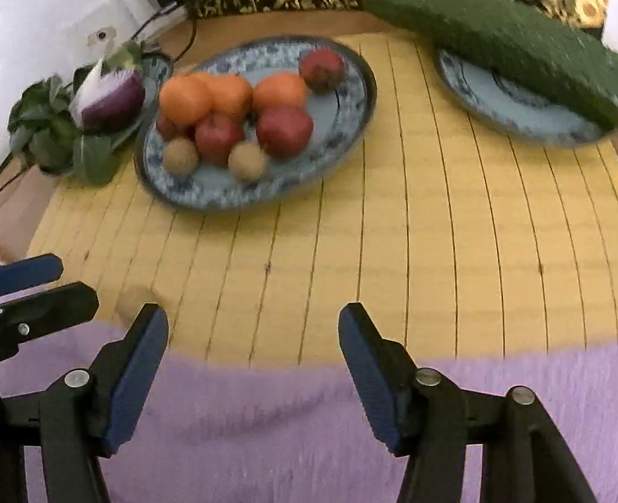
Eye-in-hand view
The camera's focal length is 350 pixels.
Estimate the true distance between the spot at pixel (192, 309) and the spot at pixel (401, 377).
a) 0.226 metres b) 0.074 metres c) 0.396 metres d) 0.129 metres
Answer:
d
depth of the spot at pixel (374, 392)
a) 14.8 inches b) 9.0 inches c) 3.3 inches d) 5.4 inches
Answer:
c
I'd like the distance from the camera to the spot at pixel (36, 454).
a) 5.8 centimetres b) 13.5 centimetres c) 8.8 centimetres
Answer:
b
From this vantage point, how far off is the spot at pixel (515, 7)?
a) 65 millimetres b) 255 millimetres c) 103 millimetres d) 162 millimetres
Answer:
d
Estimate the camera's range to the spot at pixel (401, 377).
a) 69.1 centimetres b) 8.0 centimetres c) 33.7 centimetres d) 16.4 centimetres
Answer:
b
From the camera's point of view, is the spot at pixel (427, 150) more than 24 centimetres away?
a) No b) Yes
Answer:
a
